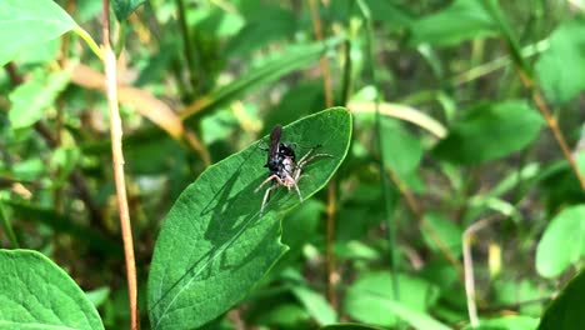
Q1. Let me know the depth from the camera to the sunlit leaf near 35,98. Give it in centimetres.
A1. 28.1

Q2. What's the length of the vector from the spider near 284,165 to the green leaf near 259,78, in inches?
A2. 3.5

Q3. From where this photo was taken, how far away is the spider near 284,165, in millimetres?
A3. 206

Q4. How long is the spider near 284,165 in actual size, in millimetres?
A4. 14

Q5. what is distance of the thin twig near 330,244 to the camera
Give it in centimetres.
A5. 30.3

